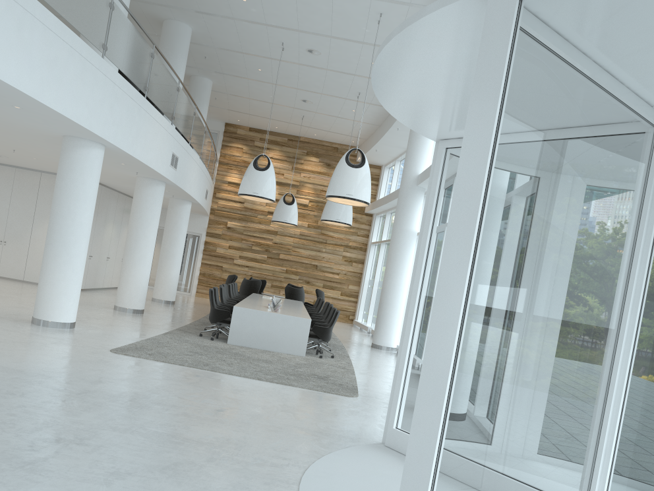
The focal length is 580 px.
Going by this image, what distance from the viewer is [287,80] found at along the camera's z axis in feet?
53.6

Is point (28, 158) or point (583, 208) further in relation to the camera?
point (28, 158)

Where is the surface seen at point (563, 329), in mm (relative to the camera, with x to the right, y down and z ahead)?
(1021, 364, 2514)

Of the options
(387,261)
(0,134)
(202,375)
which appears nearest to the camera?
(202,375)

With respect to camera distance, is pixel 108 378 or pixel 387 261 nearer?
pixel 108 378

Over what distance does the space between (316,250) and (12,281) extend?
10.5 metres

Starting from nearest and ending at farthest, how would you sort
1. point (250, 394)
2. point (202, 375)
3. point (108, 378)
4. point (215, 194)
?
point (108, 378), point (250, 394), point (202, 375), point (215, 194)

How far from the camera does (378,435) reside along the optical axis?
614 centimetres

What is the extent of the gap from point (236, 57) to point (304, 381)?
975cm

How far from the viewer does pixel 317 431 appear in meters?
5.87

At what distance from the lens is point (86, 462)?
3986mm

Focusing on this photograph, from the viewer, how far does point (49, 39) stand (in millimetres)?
7397

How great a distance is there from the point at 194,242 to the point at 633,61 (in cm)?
2089

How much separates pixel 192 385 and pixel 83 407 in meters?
1.84

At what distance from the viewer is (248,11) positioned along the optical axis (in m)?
12.4

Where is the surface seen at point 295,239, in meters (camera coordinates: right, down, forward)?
(-1.20, -0.23, 22.39)

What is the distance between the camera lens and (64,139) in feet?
31.5

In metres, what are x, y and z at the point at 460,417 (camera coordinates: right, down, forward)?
(0.63, 0.82, 2.73)

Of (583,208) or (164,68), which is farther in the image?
(164,68)

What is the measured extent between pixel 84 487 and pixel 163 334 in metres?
7.32

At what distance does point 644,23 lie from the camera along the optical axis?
2.54 meters

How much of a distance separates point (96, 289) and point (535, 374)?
17066mm

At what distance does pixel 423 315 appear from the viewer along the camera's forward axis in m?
5.75
